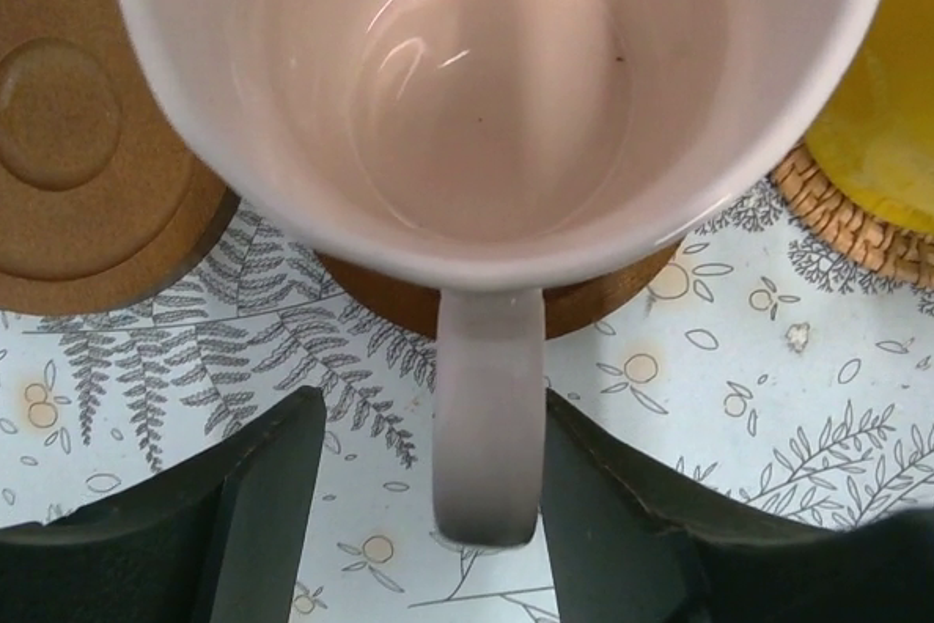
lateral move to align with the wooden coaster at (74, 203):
9.5 cm left
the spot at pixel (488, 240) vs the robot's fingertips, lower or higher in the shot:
higher
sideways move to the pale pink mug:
1.4 cm right
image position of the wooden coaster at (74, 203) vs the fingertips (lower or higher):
higher
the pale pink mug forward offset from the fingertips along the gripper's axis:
4.0 cm
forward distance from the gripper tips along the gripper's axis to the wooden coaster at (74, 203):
4.9 cm
